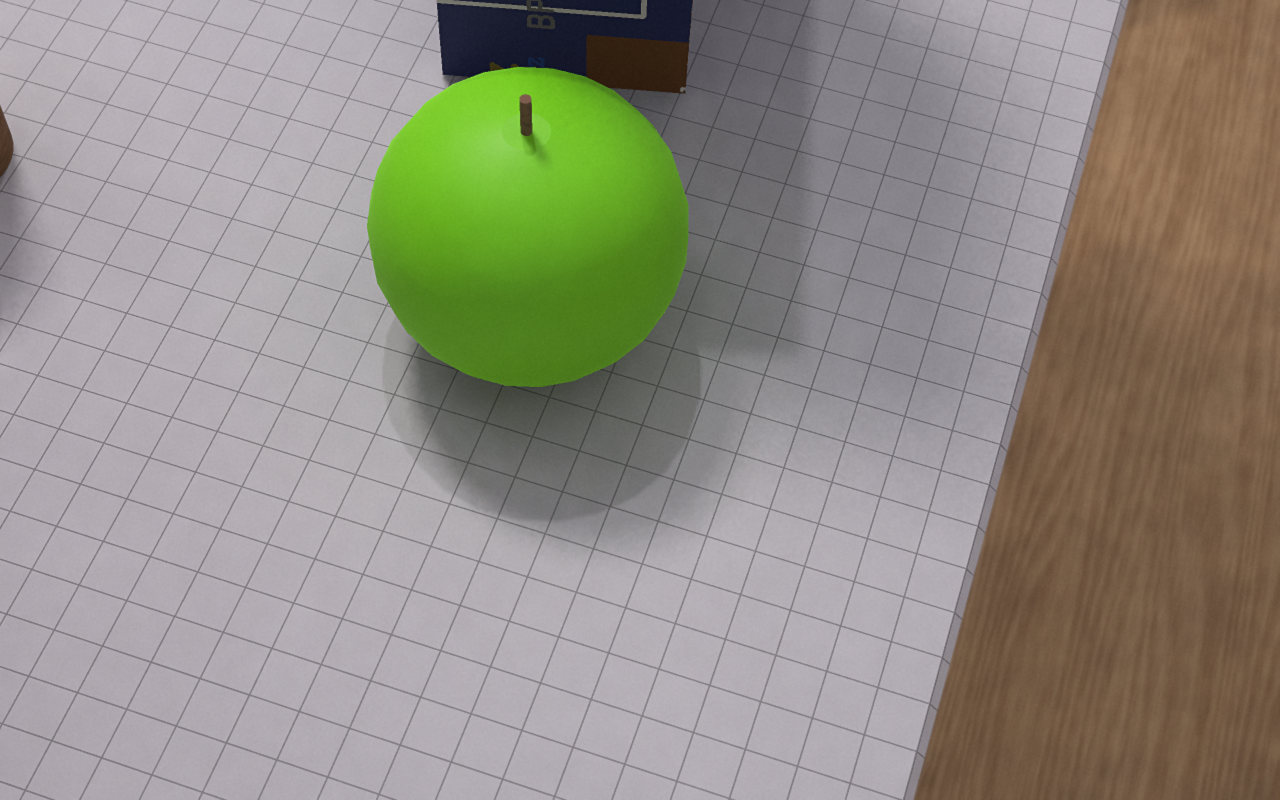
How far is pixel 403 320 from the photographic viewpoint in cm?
41.7

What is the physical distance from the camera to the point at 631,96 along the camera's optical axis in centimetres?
49.2

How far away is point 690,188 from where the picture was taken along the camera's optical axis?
47.7cm

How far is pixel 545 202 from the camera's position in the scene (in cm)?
39.4

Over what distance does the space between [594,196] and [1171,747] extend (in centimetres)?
89.0

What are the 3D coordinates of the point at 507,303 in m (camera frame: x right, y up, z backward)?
(-0.027, 0.020, -0.397)

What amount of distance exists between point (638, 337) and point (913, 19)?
0.475 feet

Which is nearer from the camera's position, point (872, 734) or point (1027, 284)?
point (872, 734)

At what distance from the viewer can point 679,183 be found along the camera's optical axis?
41.8 cm

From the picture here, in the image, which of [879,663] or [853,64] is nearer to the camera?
[879,663]

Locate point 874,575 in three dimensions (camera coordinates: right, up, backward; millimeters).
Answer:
(51, -38, -420)

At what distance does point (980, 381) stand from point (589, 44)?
129 mm

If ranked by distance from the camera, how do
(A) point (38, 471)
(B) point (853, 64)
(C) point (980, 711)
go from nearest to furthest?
(A) point (38, 471) → (B) point (853, 64) → (C) point (980, 711)

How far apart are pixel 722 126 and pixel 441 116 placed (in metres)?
0.103

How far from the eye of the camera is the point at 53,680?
0.401 metres

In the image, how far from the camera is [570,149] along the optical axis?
1.308 feet

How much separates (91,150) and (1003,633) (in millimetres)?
853

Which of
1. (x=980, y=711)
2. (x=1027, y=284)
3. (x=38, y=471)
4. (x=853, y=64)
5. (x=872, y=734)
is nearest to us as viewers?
(x=872, y=734)

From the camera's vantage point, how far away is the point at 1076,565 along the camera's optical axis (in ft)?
4.088

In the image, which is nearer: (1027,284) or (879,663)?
(879,663)

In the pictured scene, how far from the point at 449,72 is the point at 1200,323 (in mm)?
969

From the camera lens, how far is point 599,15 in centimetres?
47.0

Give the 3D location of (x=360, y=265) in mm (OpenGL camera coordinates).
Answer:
(-67, 32, -461)
